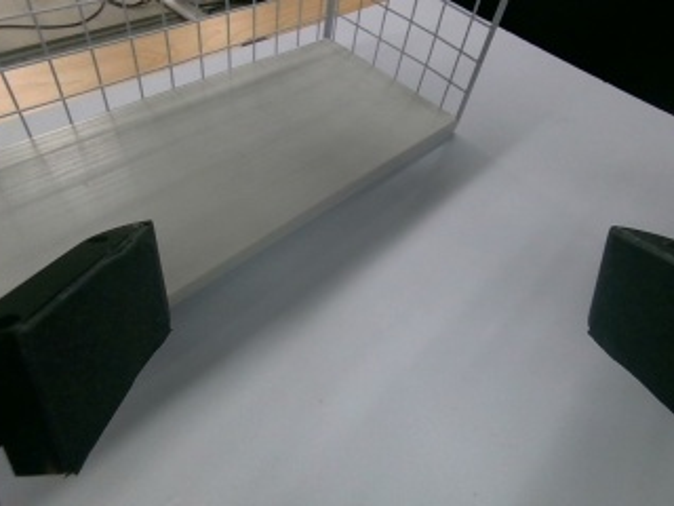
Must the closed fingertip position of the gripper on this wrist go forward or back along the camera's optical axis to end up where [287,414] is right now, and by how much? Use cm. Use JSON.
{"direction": "forward", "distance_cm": 10.5}

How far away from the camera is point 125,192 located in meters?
0.271

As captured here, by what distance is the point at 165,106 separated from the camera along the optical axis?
1.077 feet

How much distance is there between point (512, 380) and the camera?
24.4 centimetres

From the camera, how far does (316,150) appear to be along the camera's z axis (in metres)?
0.319

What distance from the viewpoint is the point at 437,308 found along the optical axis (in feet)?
0.875

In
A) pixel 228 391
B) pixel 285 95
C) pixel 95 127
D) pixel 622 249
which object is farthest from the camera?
pixel 285 95

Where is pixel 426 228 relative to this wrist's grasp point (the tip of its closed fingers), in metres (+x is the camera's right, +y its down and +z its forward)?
(0.048, -0.018, 0.196)

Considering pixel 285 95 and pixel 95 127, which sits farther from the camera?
pixel 285 95

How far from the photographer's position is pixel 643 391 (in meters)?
0.251

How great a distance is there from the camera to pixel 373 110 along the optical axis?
1.184 ft

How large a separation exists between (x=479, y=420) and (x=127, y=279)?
0.199m

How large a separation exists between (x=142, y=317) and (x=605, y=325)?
8.6cm

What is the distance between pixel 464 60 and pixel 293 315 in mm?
352

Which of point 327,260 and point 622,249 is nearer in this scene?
point 622,249

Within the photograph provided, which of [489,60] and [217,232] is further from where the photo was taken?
[489,60]

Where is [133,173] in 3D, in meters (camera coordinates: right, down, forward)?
(-0.124, -0.048, 0.282)

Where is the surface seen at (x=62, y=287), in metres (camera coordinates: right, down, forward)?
(-0.039, 0.005, 0.066)

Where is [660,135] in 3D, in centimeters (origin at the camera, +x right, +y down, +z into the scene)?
(31.1, -11.3, 43.0)

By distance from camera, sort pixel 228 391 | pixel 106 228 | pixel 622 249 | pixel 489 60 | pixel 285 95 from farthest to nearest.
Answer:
pixel 489 60 → pixel 285 95 → pixel 106 228 → pixel 228 391 → pixel 622 249

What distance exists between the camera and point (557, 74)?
0.480 meters

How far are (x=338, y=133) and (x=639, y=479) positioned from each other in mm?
273

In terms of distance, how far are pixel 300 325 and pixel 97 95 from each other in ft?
0.775

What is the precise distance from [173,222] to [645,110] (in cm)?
46.9

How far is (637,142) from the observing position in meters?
0.416

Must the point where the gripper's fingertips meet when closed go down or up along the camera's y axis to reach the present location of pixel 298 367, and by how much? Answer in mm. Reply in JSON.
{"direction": "down", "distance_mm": 56}

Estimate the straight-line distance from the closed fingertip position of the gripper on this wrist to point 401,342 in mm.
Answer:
147
